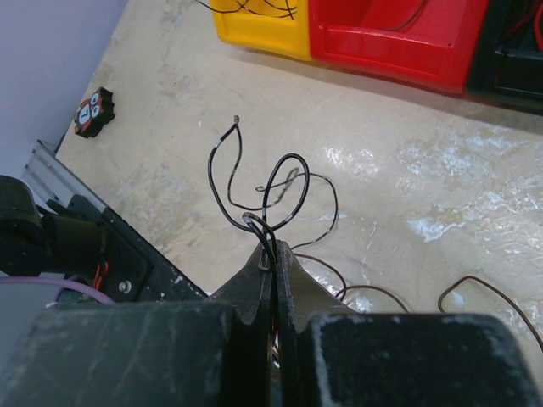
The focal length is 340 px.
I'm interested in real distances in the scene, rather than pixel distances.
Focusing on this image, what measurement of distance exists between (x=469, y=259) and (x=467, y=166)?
0.061 meters

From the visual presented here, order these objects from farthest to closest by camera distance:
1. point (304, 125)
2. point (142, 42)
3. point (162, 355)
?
point (142, 42)
point (304, 125)
point (162, 355)

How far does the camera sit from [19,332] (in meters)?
0.461

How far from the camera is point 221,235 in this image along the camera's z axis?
316mm

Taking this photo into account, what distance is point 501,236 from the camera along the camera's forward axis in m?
0.202

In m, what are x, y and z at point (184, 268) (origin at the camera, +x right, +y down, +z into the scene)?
(-0.093, 0.060, 0.333)

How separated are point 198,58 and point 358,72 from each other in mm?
210

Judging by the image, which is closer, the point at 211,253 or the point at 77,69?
the point at 211,253

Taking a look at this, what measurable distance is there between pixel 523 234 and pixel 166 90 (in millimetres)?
393

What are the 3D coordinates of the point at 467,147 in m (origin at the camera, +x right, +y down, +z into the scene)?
(0.127, -0.041, 0.222)

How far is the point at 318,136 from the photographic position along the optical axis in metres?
0.285

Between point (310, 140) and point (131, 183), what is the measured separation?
24.4 centimetres

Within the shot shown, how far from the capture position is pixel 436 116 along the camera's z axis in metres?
0.237

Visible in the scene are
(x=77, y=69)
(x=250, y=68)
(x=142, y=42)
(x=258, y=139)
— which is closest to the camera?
(x=258, y=139)

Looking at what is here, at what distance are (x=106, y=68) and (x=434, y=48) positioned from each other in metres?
0.486

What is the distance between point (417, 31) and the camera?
0.255m

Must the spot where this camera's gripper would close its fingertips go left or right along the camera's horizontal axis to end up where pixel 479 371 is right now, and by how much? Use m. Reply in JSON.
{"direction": "right", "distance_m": 0.020}

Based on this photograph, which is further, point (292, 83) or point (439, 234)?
point (292, 83)

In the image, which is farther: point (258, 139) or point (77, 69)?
point (77, 69)

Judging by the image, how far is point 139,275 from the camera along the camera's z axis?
1.149ft

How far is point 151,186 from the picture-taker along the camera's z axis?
15.25 inches

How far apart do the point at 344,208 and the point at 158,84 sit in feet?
1.015

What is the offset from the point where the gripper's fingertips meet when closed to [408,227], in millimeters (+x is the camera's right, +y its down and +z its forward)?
(92, -5, 82)

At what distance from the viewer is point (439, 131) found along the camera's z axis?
0.234 metres

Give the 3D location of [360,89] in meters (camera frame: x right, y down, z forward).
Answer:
(0.068, -0.098, 0.274)

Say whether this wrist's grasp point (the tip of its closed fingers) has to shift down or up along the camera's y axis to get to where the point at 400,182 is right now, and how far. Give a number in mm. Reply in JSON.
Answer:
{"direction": "up", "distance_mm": 37}

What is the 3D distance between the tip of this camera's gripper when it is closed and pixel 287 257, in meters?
0.030
